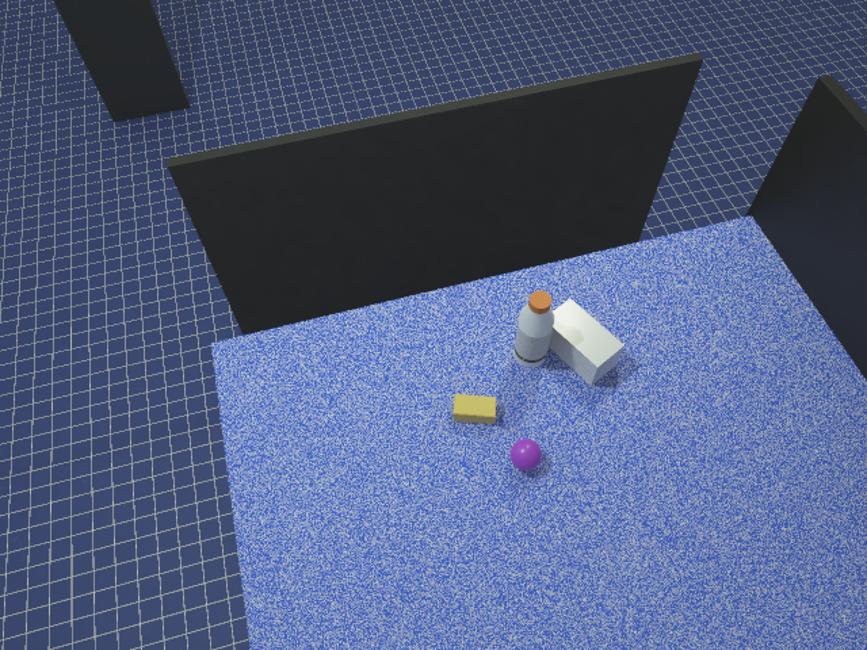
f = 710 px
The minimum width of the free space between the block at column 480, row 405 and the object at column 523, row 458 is 46 millimetres.
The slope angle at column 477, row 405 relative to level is 0 degrees.
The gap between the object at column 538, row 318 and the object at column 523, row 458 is 128 millimetres.
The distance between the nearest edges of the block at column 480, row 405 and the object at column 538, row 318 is 77 millimetres.
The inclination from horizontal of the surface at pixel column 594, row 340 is 0 degrees.
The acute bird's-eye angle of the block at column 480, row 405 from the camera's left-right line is 5 degrees.
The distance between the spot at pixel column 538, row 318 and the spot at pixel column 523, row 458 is 189 millimetres.
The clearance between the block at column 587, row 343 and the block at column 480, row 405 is 128 millimetres.
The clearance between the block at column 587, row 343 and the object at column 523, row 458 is 136 millimetres.
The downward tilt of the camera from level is 57 degrees.
